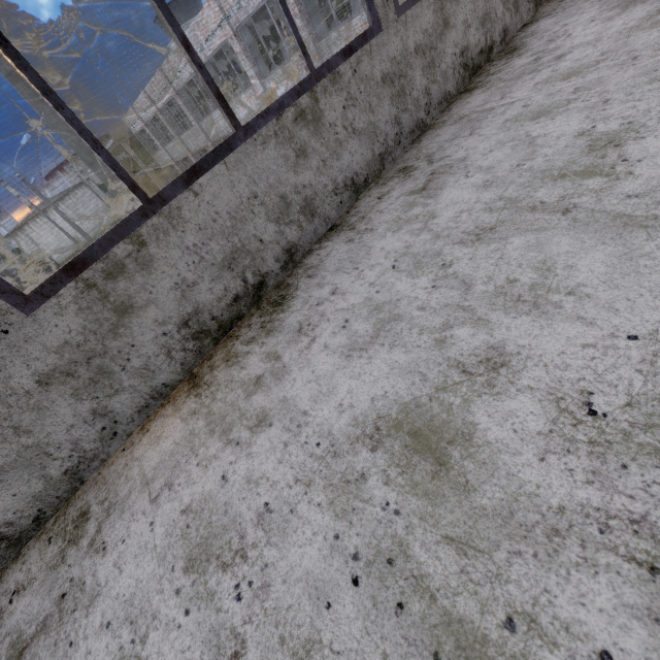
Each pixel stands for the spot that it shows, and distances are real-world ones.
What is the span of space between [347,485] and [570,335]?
2.91 feet

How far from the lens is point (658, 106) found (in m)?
1.63

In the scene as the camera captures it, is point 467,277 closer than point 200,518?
No

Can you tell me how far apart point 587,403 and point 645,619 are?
469 mm

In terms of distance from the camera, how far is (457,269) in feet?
5.08

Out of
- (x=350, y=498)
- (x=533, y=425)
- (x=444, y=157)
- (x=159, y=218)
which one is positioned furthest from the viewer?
(x=444, y=157)

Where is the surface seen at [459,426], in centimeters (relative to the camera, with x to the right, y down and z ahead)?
(41, 31, 106)

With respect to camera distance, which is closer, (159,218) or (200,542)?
(200,542)

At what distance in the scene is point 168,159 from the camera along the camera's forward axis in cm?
3155

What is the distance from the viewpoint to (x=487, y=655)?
704 millimetres

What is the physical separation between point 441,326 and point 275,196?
58.3 inches

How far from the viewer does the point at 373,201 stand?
2.49 metres

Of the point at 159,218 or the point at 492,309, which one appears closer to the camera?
the point at 492,309

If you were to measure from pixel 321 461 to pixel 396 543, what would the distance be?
38cm

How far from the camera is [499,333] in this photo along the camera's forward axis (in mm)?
1211

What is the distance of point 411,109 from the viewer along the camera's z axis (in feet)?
9.38

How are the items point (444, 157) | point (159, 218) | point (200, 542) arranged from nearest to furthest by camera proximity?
point (200, 542) < point (159, 218) < point (444, 157)

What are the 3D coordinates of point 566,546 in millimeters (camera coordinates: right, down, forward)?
(542, 495, 756)

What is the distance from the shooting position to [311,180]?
93.4 inches

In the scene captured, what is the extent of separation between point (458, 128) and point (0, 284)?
3095 millimetres

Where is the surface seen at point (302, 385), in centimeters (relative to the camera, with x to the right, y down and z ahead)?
(-13, 26, 153)

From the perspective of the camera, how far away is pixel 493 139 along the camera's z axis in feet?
7.31

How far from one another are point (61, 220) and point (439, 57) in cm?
7514
